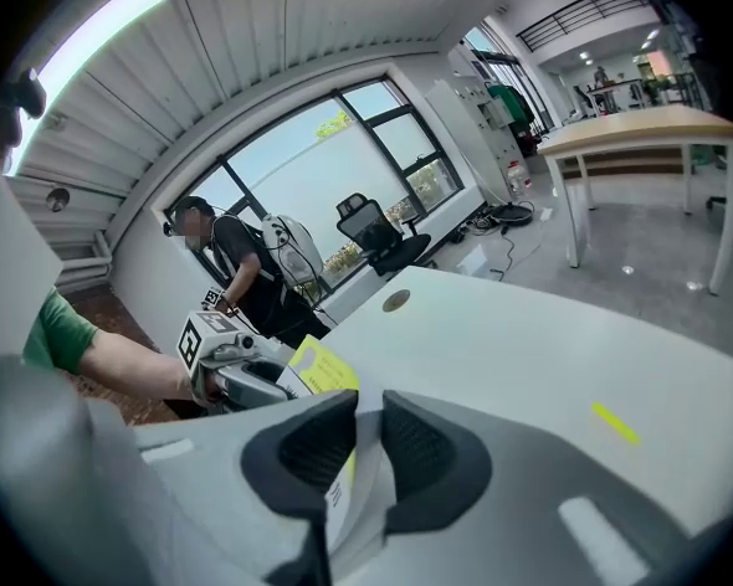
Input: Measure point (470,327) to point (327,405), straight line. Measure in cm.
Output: 17 cm
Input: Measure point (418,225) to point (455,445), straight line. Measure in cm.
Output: 258 cm
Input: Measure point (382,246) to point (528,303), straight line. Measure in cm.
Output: 184 cm
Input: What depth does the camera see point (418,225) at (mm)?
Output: 2365 mm
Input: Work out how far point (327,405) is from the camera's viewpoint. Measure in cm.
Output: 9 cm
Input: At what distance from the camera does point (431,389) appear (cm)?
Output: 16 cm
